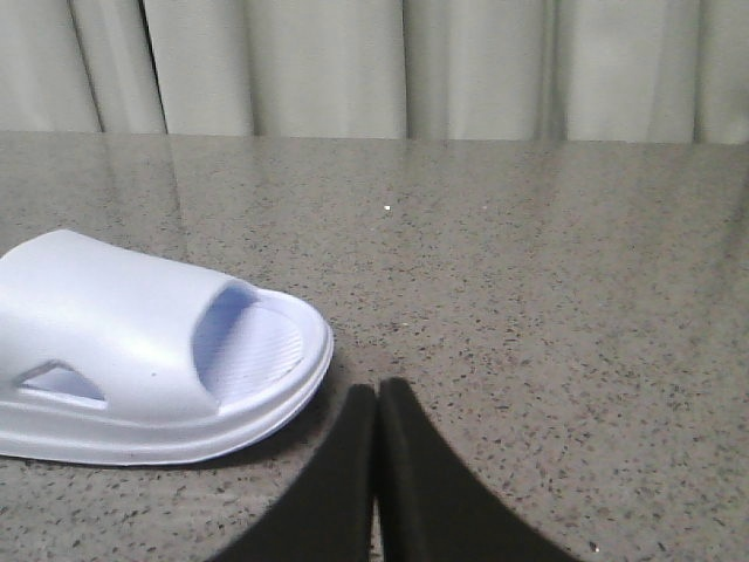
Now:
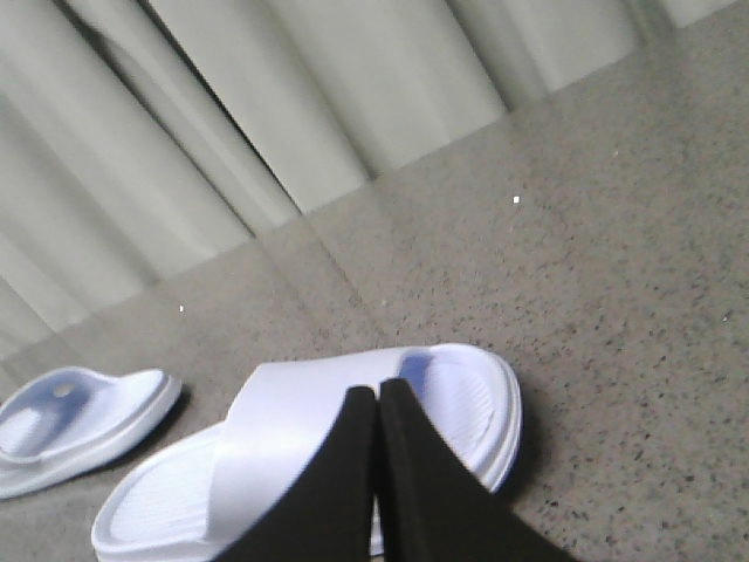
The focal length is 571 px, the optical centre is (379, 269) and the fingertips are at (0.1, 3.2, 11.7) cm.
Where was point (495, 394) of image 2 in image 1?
[309, 347]
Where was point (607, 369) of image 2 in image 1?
[413, 369]
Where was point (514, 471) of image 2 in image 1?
[288, 426]
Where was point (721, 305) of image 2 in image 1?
[525, 351]
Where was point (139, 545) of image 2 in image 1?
out of view
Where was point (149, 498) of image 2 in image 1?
out of view
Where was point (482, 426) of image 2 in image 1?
[280, 373]
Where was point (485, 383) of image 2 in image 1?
[301, 338]
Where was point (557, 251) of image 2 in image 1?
[407, 261]
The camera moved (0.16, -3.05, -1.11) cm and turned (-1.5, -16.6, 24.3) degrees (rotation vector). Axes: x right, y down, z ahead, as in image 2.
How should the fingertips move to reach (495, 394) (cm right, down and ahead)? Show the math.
Match in image 1: (309, 347)
Lens distortion: small
Without the rotation = (309, 347) rotated by (1.5, 16.6, -24.3) degrees = (507, 320)
Parallax in y = 320 - 394 = -74 px
Pixels from centre = 320 - 269 = 51 px
Depth = (focal length * move down - pixels from centre * move ahead) / parallax = (571 * (-3.05) - 51 * (-1.11)) / (-74) = (-1741.55 - (-56.61)) / (-74) = -1684.94 / (-74) = 22.8 cm
Right of the camera = (x - centre x) * depth / focal length = (495 - 379) * 22.8 / 571 = 4.6 cm
Down from the camera = (y - centre y) * depth / focal length = (394 - 269) * 22.8 / 571 = 5.0 cm
From the fingertips = (right, down, depth) - fingertips = (4.6, 5.0, 22.8) - (0.1, 3.2, 11.7) = (4.5, 1.8, 11.1) cm
Between the fingers? no
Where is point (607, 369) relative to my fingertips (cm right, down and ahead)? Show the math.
Match in image 1: (413, 369)
Lens distortion: small
Without the rotation = (413, 369) rotated by (1.5, 16.6, -24.3) degrees = (620, 300)
Parallax in y = 300 - 369 = -69 px
Pixels from centre = 300 - 269 = 31 px
Depth = (focal length * move down - pixels from centre * move ahead) / parallax = (571 * (-3.05) - 31 * (-1.11)) / (-69) = (-1741.55 - (-34.41)) / (-69) = -1707.14 / (-69) = 24.7 cm
Right of the camera = (x - centre x) * depth / focal length = (607 - 379) * 24.7 / 571 = 9.9 cm
Down from the camera = (y - centre y) * depth / focal length = (369 - 269) * 24.7 / 571 = 4.3 cm
From the fingertips = (right, down, depth) - fingertips = (9.9, 4.3, 24.7) - (0.1, 3.2, 11.7) = (9.8, 1.1, 13.0) cm
Between the fingers? no
